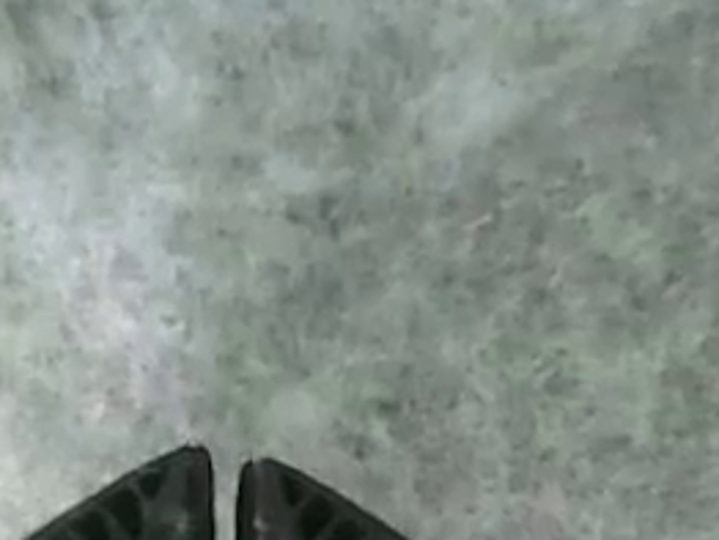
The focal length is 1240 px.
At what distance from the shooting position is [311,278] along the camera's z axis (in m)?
0.126

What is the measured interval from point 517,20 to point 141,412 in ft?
0.179

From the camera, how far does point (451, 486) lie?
13.3cm

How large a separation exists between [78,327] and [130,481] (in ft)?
0.062

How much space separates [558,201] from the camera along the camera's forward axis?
4.90 inches

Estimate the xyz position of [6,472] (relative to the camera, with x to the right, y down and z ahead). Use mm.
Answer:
(-37, 21, 130)

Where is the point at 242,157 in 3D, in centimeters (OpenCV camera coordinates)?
(-1.1, -1.1, 12.2)

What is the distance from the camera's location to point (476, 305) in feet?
0.418

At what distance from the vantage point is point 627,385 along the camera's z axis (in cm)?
13.0

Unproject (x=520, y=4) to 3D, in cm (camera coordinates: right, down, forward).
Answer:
(1.5, -2.5, 11.9)

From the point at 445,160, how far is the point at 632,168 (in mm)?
18

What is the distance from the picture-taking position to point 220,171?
0.122 metres

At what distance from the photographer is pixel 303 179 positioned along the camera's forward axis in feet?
0.403

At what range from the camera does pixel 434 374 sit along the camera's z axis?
12.9 cm

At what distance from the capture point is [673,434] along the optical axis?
0.132 m

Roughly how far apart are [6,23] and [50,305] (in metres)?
0.028

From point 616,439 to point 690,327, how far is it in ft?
0.046
